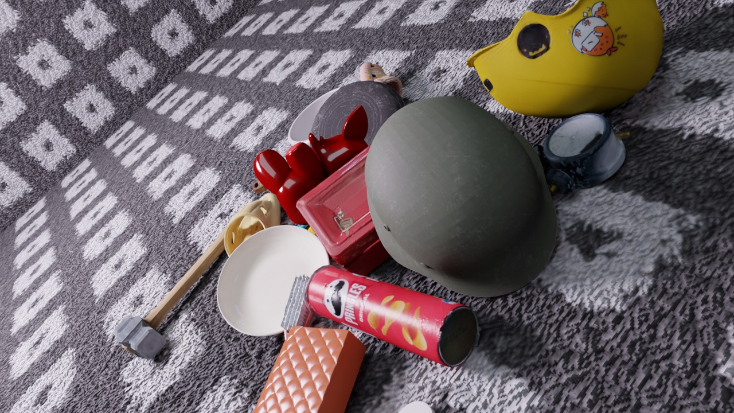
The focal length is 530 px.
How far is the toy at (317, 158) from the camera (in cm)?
84.4
